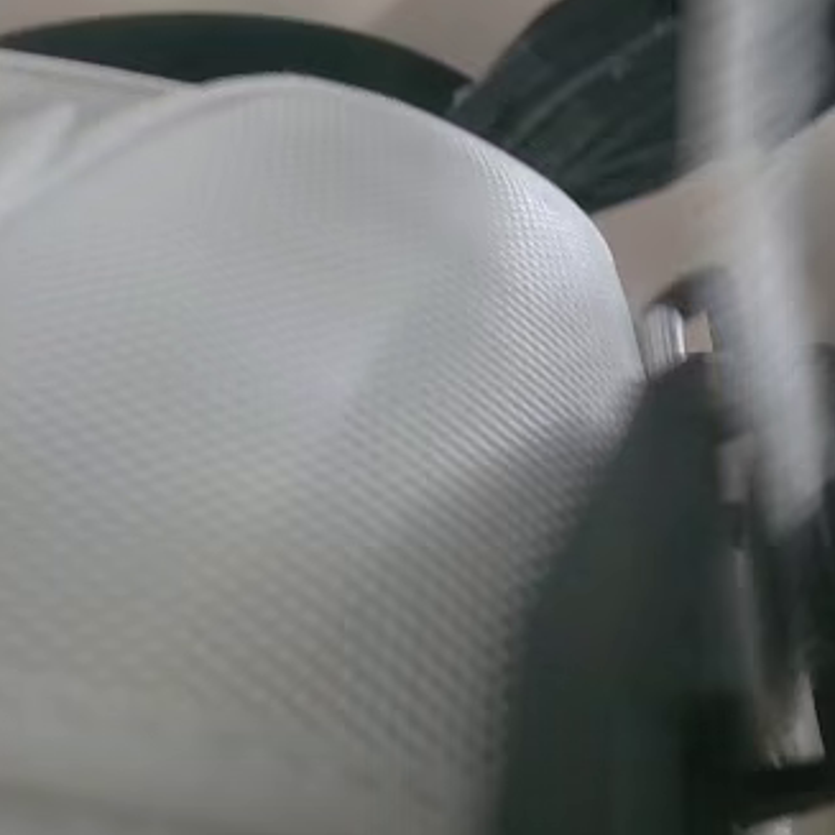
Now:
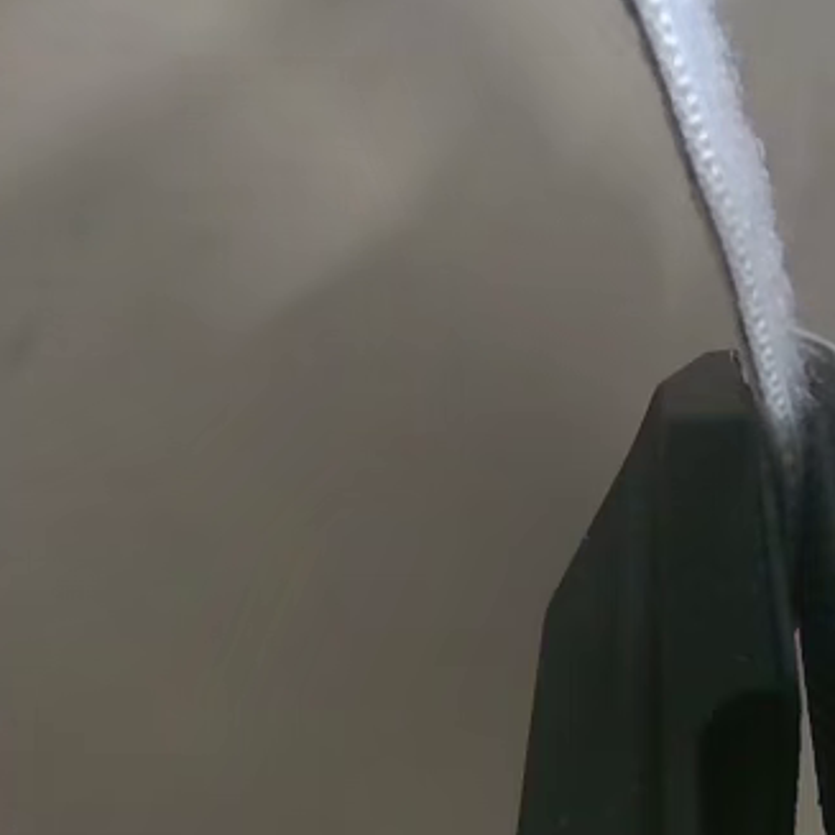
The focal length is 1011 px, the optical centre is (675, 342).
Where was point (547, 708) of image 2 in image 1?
on the gripper
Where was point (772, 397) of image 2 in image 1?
on the gripper
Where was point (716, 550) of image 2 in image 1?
on the gripper
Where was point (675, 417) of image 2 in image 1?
on the gripper
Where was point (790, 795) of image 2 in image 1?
on the gripper
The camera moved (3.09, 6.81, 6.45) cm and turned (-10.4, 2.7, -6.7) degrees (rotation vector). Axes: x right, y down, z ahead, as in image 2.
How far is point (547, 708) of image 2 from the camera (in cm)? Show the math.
Same point in image 1: it moves with the camera, so can't triangulate
Estimated depth ≈ 6.2 cm
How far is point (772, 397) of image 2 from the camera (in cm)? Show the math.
Same point in image 1: it moves with the camera, so can't triangulate
Estimated depth ≈ 8.0 cm
